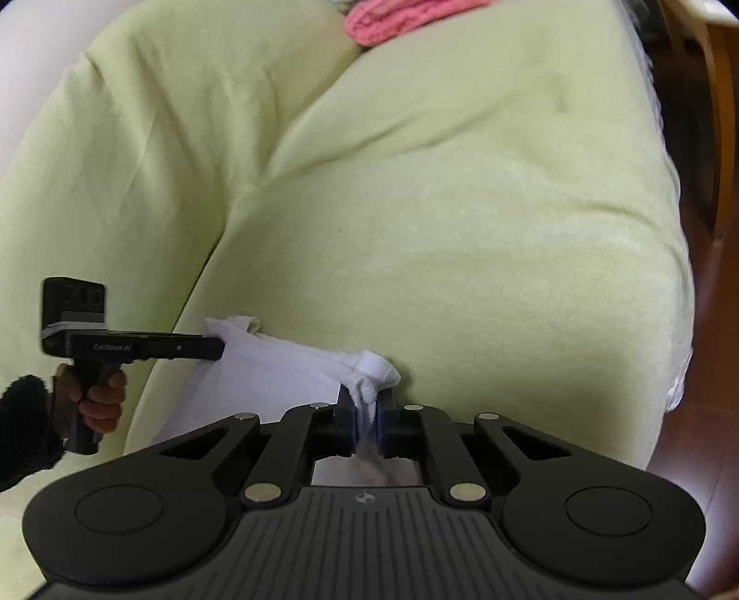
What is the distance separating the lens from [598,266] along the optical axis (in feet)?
0.468

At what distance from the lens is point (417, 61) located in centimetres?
36.5

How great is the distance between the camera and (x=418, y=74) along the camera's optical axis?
0.344 metres

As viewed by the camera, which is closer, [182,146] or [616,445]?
[616,445]

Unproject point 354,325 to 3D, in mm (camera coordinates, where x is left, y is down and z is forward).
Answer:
(10, 4, 211)

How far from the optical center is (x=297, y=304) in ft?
0.850

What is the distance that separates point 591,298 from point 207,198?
546 millimetres

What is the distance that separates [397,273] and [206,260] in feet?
1.400

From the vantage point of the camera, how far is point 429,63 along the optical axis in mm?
340

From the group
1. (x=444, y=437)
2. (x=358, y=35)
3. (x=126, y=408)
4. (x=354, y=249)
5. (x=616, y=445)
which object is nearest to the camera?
(x=444, y=437)

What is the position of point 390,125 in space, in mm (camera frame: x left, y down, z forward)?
(-19, -200, 318)

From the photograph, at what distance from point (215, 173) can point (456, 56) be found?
0.408 meters

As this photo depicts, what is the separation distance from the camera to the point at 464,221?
196 mm

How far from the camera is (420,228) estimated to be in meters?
0.213

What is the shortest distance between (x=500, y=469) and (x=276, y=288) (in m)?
0.258

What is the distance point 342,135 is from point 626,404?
399 millimetres

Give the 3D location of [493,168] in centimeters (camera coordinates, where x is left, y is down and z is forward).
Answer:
(-8.1, -10.1, 20.5)

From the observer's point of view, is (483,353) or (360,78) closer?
(483,353)

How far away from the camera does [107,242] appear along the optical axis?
1.242 ft

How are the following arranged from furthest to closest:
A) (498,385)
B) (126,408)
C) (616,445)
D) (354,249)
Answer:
(126,408)
(354,249)
(498,385)
(616,445)

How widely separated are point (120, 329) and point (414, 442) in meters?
0.496

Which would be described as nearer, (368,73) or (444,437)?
(444,437)

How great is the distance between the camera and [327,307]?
0.234 meters
